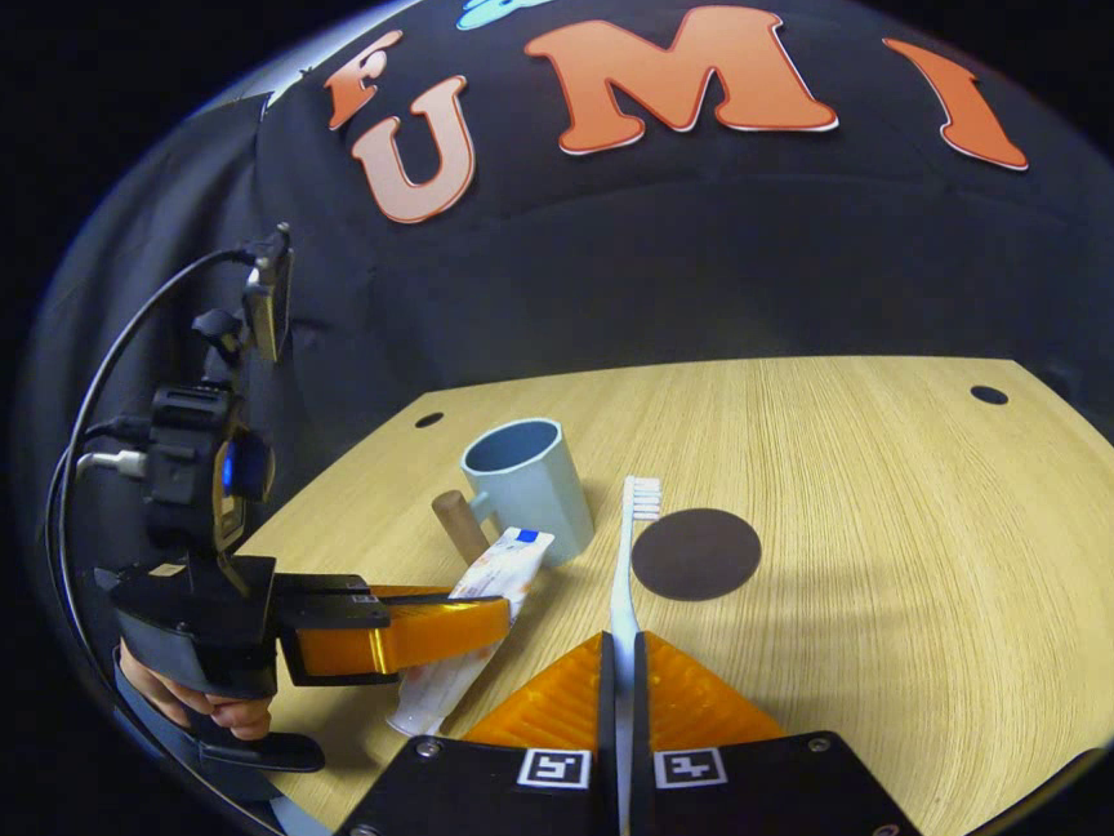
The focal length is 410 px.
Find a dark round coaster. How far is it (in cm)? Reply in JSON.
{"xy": [696, 554], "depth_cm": 28.3}
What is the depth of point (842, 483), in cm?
31.4
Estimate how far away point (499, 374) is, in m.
0.769
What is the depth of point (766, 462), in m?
0.367
